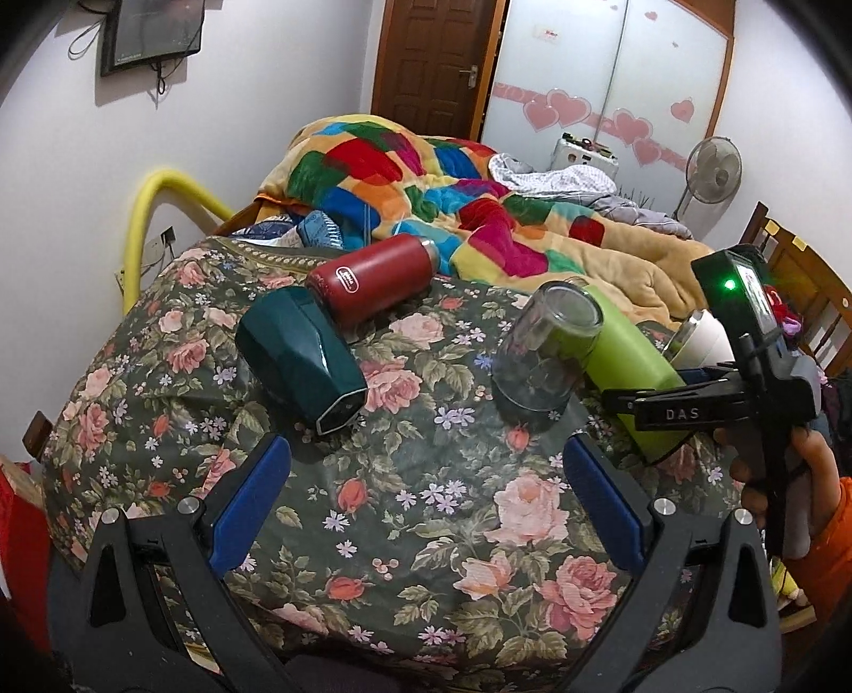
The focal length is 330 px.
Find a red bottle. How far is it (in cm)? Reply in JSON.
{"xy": [372, 279], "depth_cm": 25.8}
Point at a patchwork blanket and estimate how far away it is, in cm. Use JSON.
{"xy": [426, 176], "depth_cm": 77.1}
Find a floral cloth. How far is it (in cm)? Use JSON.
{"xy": [426, 506], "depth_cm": 18.7}
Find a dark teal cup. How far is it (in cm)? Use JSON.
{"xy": [303, 356], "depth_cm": 18.3}
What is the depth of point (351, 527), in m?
0.172
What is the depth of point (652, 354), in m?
0.218
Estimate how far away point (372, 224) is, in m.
0.539
